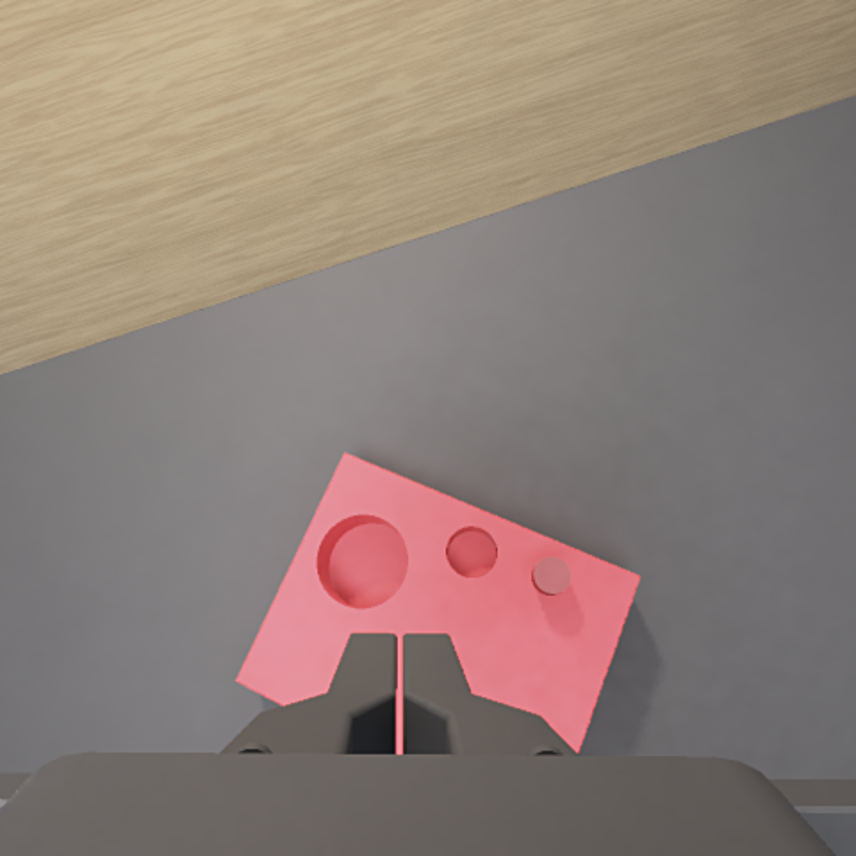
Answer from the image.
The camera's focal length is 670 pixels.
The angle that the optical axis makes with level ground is 72°.
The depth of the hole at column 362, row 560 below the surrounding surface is 3.1 cm.
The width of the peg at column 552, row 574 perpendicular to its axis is 1.8 cm.
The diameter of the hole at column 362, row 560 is 4.8 cm.
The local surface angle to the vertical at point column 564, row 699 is 90°.
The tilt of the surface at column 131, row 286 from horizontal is 90°.
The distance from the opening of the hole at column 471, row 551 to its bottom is 1.8 cm.
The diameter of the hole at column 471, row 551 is 2.6 cm.
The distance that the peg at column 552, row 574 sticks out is 1.7 cm.
